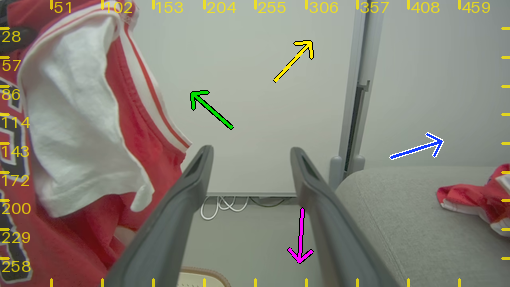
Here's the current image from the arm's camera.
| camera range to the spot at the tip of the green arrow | 63.7 cm |
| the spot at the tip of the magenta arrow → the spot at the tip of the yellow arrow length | 65.1 cm |
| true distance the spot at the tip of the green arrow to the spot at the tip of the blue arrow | 85.2 cm |
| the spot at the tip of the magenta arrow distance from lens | 59.1 cm |
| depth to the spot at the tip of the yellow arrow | 55.2 cm |
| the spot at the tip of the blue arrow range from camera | 63.8 cm |
